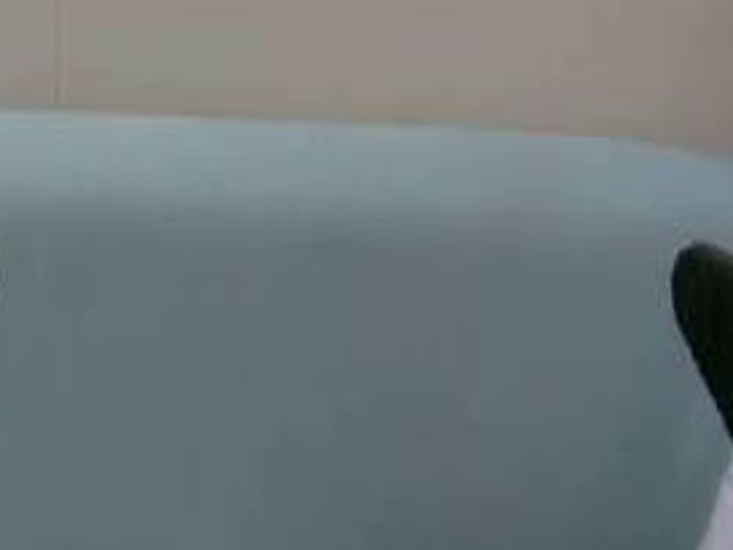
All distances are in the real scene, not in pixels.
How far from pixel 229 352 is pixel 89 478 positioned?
0.442ft

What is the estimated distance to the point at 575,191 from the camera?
2.420 ft

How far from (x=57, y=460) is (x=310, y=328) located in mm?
212

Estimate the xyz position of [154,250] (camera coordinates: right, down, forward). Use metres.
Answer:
(-0.161, -0.014, 0.641)

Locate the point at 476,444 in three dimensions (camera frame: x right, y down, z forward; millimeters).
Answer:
(89, 106, 748)

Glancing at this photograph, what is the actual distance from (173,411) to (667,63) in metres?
0.47

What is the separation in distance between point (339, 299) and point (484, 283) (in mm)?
119

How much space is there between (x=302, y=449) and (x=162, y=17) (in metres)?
0.28

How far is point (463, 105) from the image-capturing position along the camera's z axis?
715 millimetres

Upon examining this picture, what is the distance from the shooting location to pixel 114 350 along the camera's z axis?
65.3 cm

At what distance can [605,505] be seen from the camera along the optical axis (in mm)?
793

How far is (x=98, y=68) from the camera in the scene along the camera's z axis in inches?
24.61

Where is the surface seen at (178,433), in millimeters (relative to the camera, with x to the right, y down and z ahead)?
(-150, 94, 679)

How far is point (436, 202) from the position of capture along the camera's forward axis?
2.296 ft

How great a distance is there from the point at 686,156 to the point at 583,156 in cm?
10.3

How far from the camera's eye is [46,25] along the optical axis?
607mm

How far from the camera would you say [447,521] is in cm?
76.0

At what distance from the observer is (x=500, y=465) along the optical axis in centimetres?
75.8
